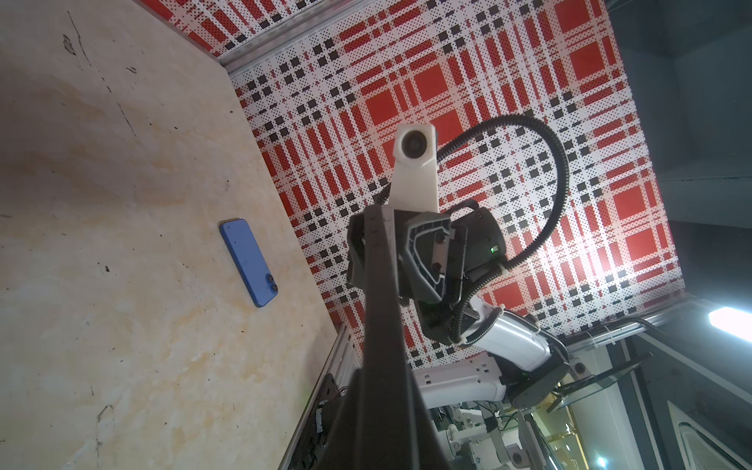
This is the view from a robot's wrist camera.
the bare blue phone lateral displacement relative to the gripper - left by 8.8 inches
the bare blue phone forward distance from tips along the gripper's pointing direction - 12.9 inches
